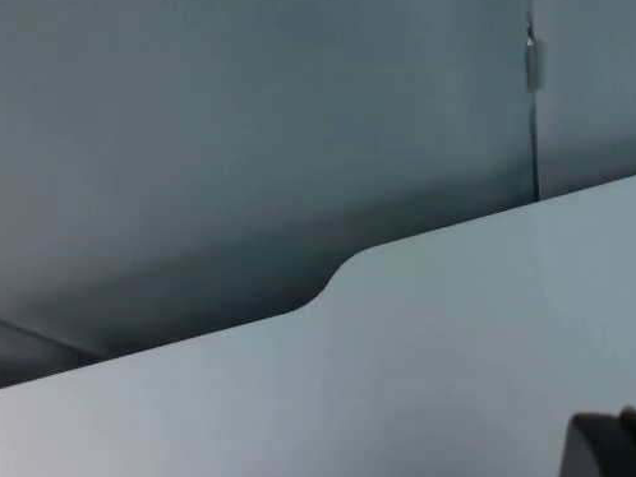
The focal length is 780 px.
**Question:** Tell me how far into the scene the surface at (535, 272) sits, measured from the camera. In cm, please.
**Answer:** 48.7

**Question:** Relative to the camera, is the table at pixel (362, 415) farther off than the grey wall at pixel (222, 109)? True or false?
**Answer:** True

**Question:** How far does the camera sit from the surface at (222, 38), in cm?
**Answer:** 35.8

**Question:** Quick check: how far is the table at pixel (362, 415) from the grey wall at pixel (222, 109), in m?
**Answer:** 0.210

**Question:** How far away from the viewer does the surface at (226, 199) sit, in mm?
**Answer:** 494

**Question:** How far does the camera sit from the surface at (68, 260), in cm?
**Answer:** 53.2

